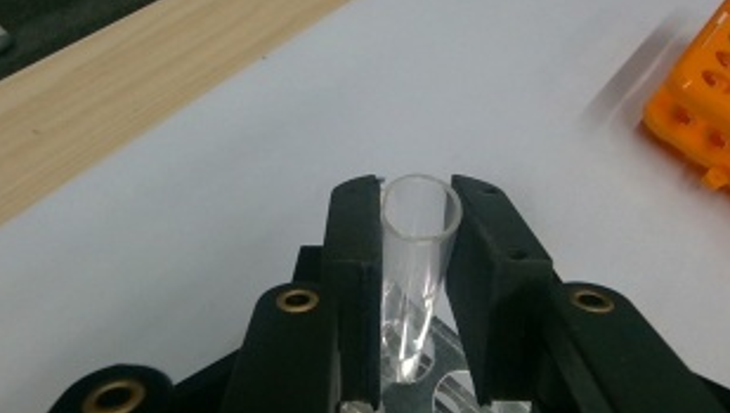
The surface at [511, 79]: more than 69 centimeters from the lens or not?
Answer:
No
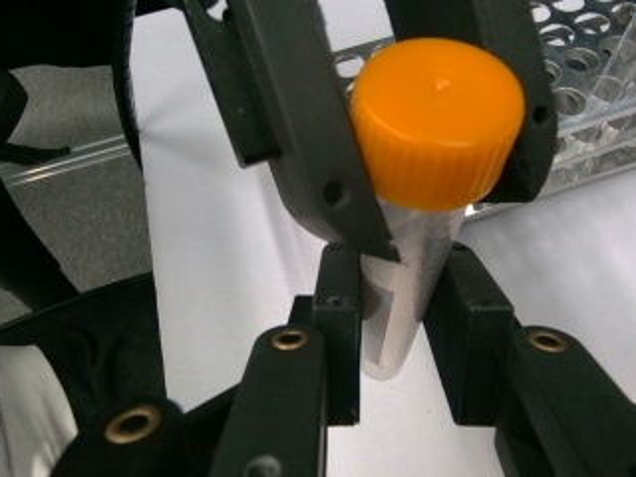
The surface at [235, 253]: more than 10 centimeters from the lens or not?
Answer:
Yes
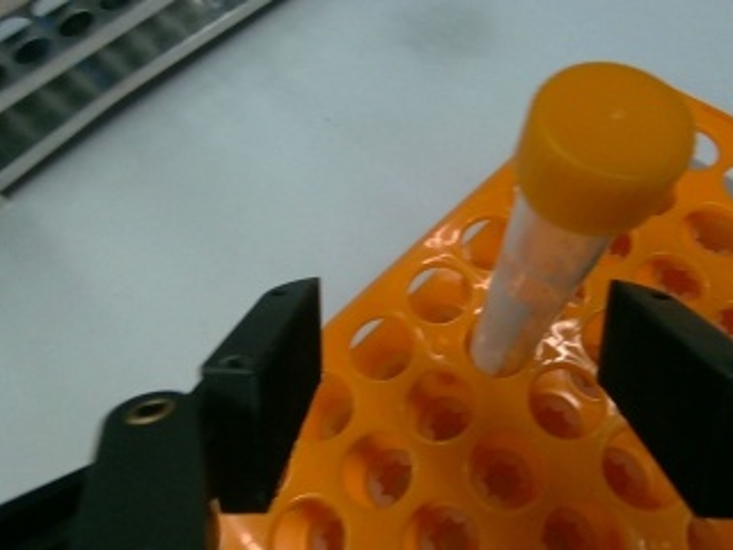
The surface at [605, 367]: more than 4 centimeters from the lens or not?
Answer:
Yes
